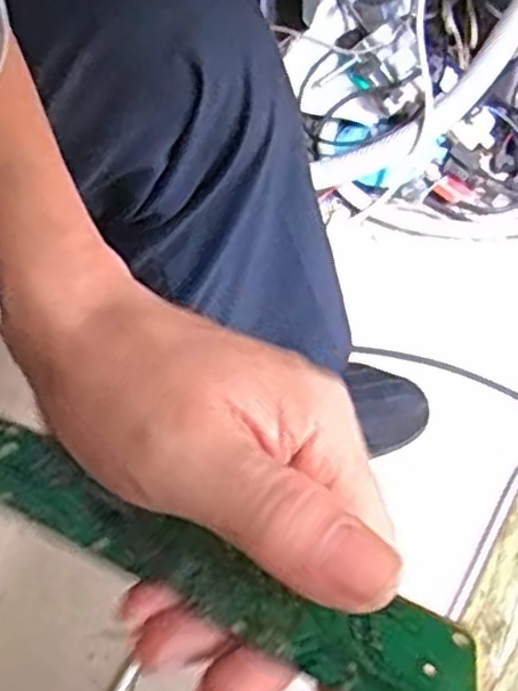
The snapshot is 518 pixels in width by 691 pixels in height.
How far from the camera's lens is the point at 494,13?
90.2 centimetres

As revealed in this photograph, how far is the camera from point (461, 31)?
0.976 m

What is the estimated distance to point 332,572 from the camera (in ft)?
0.639

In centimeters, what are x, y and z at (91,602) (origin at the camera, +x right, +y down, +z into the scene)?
(-13.5, 20.4, 69.7)

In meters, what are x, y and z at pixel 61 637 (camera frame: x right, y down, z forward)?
(-0.159, 0.231, 0.697)

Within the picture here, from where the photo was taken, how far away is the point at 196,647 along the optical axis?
25.5cm

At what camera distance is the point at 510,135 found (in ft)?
3.122

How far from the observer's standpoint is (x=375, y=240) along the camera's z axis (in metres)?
0.927

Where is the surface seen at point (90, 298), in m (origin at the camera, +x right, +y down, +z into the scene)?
(-0.051, -0.016, 0.244)

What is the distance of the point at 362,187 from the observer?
3.011ft

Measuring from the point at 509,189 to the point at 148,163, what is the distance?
677mm

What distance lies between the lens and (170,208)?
400 millimetres

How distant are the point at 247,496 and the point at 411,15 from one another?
87.4 centimetres

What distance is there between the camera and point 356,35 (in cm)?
93.4

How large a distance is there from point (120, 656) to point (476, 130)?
0.690m
